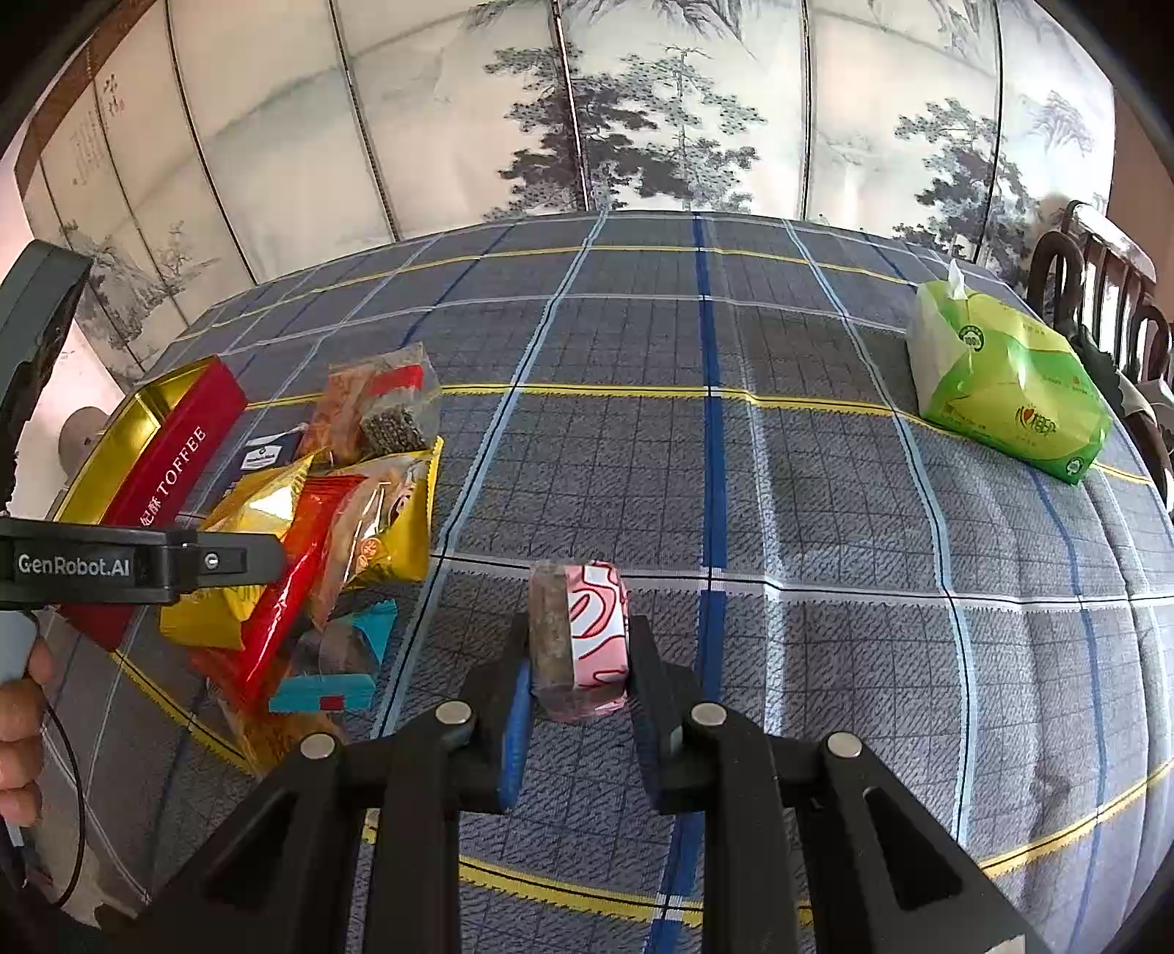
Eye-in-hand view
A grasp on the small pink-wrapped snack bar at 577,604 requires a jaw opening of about 2.3 centimetres.
